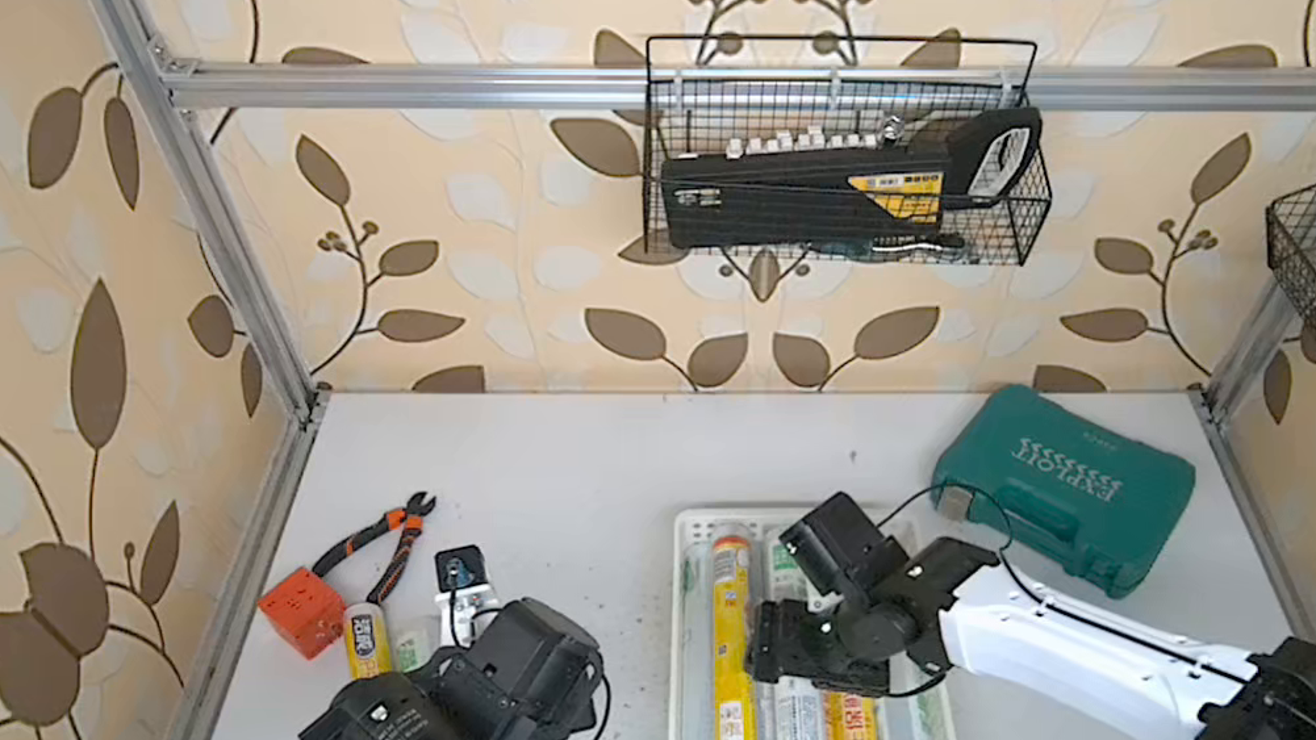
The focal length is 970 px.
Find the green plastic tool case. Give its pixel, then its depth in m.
(1026, 460), 1.096 m
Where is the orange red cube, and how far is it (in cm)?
(301, 609), 96.9 cm
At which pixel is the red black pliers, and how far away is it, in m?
(409, 519), 1.091 m
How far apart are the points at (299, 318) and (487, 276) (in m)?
0.249
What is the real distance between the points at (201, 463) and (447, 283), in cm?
33.5
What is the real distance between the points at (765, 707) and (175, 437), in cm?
66.0
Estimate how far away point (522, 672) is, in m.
0.545
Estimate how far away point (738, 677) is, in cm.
89.5
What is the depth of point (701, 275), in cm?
112.9
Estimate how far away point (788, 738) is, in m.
0.852
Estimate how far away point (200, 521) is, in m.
1.016
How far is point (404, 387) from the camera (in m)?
1.268
